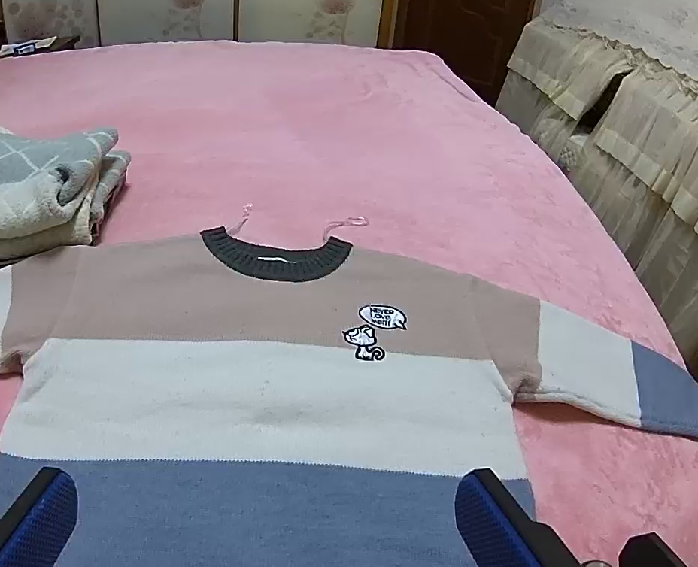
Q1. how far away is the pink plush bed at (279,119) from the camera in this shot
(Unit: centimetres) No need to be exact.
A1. 88 centimetres

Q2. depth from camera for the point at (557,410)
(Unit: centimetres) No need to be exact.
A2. 44 centimetres

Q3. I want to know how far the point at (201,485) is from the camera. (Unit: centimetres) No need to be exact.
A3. 31 centimetres

